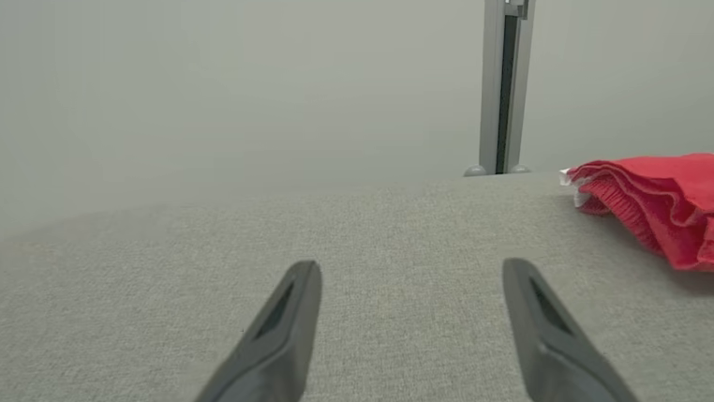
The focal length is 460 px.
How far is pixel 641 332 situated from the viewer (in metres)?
0.221

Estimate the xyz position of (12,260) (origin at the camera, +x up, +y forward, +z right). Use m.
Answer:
(-0.050, 0.407, -0.281)

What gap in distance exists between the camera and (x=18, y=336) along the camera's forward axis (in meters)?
0.299

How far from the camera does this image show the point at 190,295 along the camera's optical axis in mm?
308

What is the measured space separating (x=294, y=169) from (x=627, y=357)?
2.115 ft

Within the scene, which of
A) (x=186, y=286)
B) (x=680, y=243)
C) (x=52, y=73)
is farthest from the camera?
(x=52, y=73)

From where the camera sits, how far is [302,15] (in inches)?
27.02

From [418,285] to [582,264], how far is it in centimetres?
10.8

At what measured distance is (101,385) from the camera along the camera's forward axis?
0.813 feet

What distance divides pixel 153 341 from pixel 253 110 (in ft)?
1.734

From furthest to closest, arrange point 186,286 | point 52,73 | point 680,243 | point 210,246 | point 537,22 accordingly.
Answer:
point 52,73 > point 537,22 > point 210,246 > point 186,286 > point 680,243

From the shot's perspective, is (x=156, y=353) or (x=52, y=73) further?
(x=52, y=73)

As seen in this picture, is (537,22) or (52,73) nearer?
(537,22)

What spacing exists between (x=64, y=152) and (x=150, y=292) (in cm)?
58.5

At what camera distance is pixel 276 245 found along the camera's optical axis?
355 millimetres

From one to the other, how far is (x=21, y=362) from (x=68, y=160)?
604mm

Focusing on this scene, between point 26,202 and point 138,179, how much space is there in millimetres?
196

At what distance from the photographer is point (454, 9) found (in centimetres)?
67.5

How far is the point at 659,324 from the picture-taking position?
224mm

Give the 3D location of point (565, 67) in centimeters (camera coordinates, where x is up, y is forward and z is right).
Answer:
(20.9, 69.2, 32.2)

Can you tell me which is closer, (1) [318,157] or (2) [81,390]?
(2) [81,390]

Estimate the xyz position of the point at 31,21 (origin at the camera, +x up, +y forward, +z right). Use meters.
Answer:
(0.245, 0.701, -0.444)

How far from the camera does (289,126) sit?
761 mm
